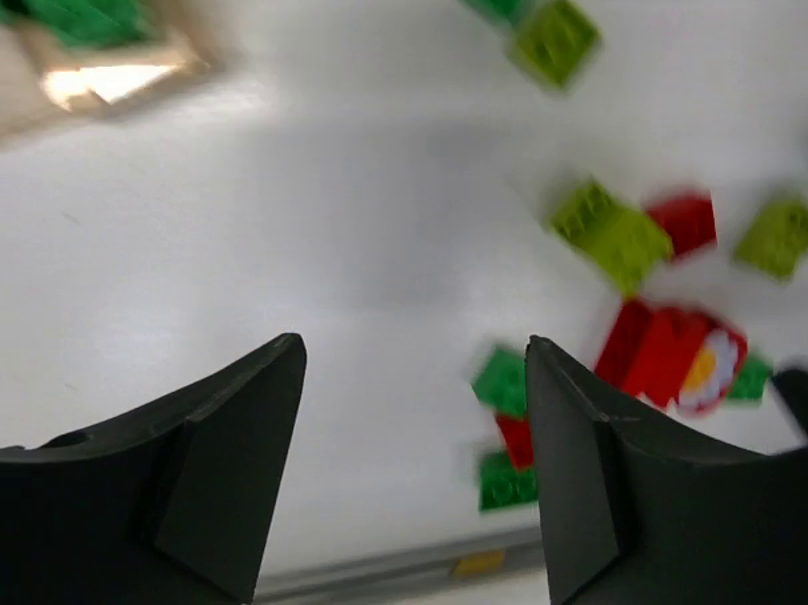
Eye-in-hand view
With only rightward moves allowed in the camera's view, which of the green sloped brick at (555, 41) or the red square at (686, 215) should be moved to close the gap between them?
the green sloped brick
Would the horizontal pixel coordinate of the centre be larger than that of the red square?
no
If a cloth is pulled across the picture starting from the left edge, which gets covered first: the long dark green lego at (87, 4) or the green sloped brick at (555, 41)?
the long dark green lego
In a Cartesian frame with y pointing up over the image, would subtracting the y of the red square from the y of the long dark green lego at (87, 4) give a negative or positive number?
positive
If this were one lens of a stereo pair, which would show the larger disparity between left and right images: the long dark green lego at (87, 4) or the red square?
the long dark green lego
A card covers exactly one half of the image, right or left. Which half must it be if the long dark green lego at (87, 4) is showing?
right
